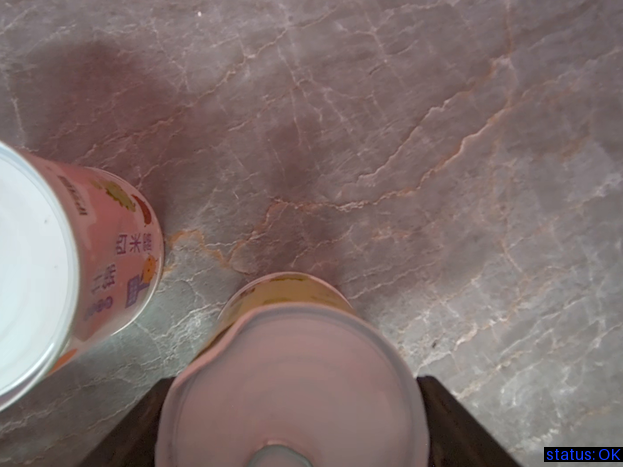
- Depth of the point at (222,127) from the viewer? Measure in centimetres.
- 14.1 cm
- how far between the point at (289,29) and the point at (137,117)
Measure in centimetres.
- 8.4 cm
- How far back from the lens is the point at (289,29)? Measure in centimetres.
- 14.5 cm
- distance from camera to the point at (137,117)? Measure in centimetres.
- 13.5 cm
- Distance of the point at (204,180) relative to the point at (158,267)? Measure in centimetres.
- 4.3 cm
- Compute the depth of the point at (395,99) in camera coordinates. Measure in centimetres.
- 15.2 cm
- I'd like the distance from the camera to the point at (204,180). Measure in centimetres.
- 14.0 cm
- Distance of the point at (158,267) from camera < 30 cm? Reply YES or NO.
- YES
